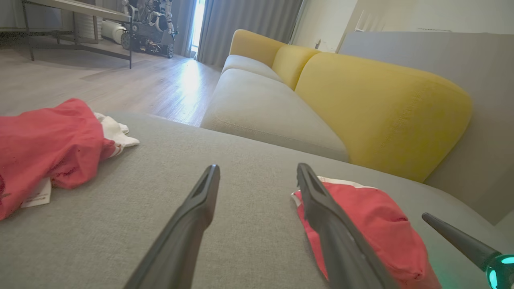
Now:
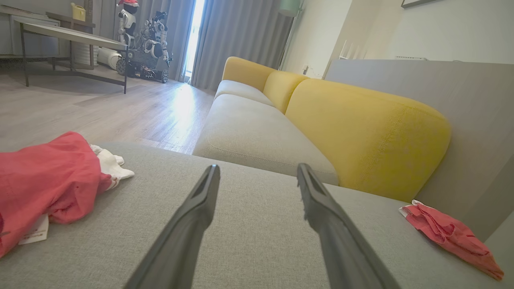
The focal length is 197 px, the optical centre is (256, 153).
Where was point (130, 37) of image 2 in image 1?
[134, 8]
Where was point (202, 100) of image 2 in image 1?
[208, 77]
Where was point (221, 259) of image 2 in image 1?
[229, 227]
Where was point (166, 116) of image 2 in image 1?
[172, 91]
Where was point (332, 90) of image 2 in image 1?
[346, 63]
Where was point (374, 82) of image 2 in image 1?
[392, 56]
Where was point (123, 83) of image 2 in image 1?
[129, 58]
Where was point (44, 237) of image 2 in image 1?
[47, 201]
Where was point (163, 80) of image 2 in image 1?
[168, 55]
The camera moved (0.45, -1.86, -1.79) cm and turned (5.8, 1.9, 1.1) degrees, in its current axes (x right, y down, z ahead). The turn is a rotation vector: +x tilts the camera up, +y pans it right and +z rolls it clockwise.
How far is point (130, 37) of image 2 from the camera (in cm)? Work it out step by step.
In image 1: (134, 8)
Lens distortion: too large to triangulate
Depth ≈ 288.9 cm
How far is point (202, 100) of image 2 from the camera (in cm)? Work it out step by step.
In image 1: (208, 77)
Lens distortion: small
Corrected for the turn = (208, 77) rotated by (-5.8, -1.9, -1.1) degrees = (201, 100)
Disparity in x = 201 − 202 = -1 px, too small to triangulate
Depth ≈ 265.3 cm
